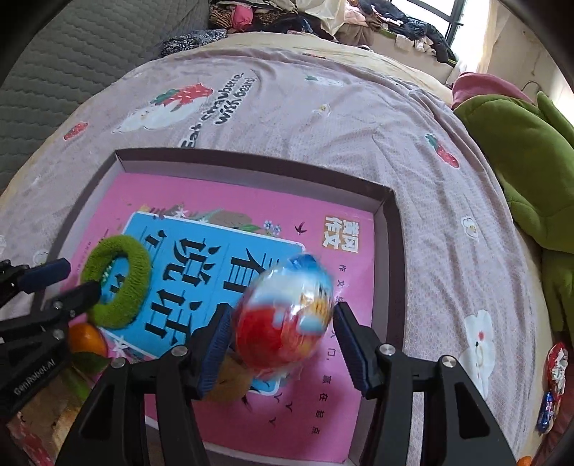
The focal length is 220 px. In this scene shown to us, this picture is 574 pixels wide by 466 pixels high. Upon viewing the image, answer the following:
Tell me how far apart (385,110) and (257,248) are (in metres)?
0.333

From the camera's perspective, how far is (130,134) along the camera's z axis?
22.8 cm

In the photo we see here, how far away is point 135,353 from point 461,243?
32.3 centimetres

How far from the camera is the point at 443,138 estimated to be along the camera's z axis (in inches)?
11.25

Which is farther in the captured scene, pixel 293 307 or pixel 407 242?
pixel 407 242

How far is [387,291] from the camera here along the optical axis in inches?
5.75

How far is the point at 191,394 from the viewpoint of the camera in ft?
0.182

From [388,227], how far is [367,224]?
0.020 m

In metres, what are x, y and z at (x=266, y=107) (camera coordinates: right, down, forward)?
(-0.027, -0.205, 0.266)

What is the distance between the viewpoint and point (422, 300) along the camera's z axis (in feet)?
0.520

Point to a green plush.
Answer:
(520, 151)

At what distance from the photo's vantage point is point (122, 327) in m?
0.127

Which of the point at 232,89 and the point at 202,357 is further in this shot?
the point at 232,89

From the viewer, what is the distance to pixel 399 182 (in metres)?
0.218

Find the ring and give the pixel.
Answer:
(118, 283)

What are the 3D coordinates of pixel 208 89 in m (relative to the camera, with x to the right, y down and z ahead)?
(-0.132, -0.281, 0.290)

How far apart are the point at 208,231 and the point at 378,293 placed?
141 millimetres

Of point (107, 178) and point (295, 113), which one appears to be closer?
point (107, 178)

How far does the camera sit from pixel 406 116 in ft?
0.972
